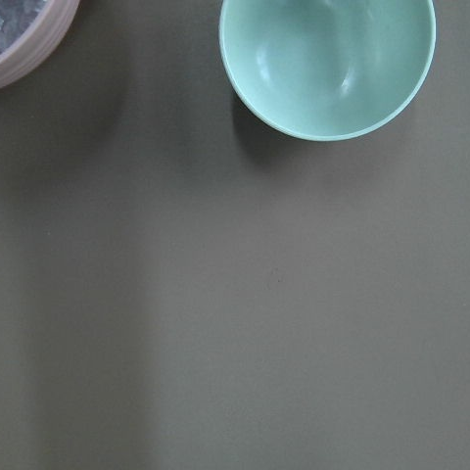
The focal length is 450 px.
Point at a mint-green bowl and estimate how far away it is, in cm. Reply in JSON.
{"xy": [324, 69], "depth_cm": 33.6}
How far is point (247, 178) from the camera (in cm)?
34.5
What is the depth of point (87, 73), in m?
0.338
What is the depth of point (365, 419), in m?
0.358
